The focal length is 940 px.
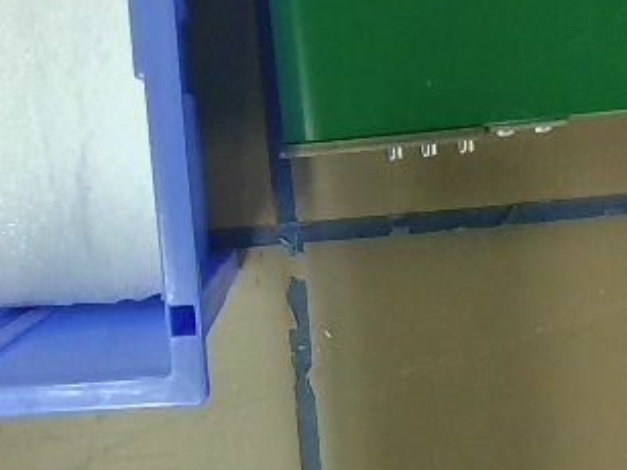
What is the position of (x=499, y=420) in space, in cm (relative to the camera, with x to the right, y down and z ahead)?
(9.1, 9.0, 45.8)

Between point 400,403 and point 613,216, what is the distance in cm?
13.5

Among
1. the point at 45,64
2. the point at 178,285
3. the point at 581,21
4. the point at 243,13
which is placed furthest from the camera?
the point at 243,13

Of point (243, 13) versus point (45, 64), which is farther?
point (243, 13)

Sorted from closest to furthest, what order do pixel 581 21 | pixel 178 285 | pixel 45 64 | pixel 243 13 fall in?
pixel 178 285 < pixel 581 21 < pixel 45 64 < pixel 243 13

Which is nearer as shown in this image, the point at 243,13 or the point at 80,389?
the point at 80,389

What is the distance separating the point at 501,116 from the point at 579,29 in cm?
4.3

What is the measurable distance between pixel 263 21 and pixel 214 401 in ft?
0.598

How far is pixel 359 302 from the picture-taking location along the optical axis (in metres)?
0.451

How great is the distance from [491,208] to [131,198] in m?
0.167

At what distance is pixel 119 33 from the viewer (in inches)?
16.00

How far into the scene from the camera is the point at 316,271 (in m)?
0.450

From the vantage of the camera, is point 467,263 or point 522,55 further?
point 467,263

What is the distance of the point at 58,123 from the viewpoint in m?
0.410

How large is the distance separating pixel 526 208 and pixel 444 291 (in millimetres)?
55

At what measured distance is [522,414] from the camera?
1.501ft

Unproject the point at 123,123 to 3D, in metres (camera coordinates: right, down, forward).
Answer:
(-0.082, -0.048, 0.410)

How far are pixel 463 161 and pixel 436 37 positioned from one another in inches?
3.59

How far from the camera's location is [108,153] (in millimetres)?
411

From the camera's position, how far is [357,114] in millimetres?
368

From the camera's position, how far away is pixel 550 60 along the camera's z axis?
366 mm

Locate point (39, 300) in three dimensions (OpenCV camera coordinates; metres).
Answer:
(-0.122, 0.029, 0.418)

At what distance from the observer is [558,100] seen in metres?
0.367
